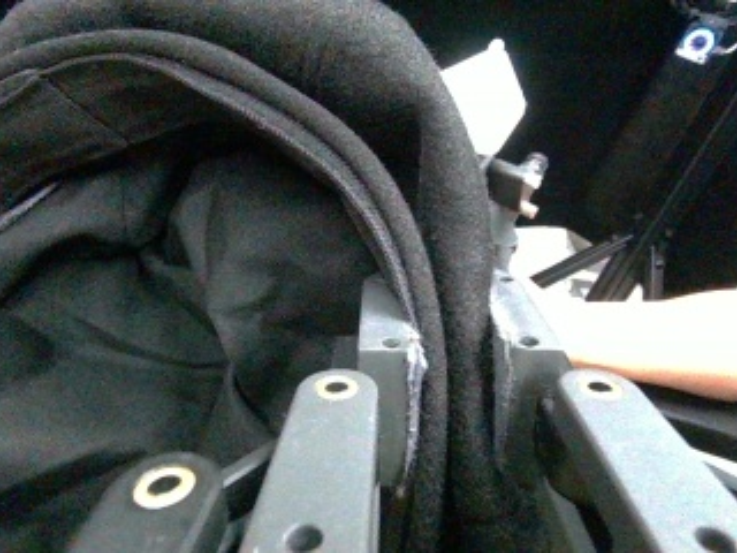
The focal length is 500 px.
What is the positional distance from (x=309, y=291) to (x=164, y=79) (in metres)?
0.064

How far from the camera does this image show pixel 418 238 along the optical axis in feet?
0.292

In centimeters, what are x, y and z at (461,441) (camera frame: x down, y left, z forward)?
(2.8, -1.6, 8.5)

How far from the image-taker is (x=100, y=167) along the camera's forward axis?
15.9cm

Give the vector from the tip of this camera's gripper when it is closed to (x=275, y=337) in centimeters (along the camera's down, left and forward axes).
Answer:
(1.0, 4.2, 3.3)

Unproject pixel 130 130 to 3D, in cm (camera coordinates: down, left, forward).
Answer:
(-3.8, 6.2, 13.4)

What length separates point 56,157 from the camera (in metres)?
0.143

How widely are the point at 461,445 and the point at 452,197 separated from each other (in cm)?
4.4

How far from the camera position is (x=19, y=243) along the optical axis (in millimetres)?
158

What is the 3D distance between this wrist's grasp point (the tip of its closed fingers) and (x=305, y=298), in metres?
0.045

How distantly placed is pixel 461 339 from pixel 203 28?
7.8 cm

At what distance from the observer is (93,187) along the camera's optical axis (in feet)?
0.529

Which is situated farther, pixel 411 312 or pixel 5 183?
pixel 5 183

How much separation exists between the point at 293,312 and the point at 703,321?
1.118ft

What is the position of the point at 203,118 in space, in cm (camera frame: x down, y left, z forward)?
(-4.0, 4.2, 13.0)

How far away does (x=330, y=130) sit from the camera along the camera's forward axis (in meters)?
0.091

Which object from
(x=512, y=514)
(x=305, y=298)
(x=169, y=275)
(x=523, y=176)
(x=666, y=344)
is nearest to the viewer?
(x=512, y=514)

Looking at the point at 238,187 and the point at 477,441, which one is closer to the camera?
the point at 477,441

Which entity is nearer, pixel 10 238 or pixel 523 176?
pixel 10 238

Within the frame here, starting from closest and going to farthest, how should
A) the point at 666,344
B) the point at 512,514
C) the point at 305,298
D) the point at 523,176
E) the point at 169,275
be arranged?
the point at 512,514 < the point at 305,298 < the point at 169,275 < the point at 523,176 < the point at 666,344

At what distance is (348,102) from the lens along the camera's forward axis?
0.097 meters

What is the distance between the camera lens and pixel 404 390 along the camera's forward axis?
0.077 m

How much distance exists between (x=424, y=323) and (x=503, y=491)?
3.2cm

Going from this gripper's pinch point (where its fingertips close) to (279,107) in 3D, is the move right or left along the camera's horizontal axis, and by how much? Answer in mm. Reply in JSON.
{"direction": "left", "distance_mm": 31}

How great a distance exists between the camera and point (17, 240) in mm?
158

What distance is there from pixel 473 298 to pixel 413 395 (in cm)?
2.1

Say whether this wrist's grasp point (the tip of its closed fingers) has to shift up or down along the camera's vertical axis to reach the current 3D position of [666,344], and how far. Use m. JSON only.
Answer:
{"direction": "down", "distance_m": 0.042}
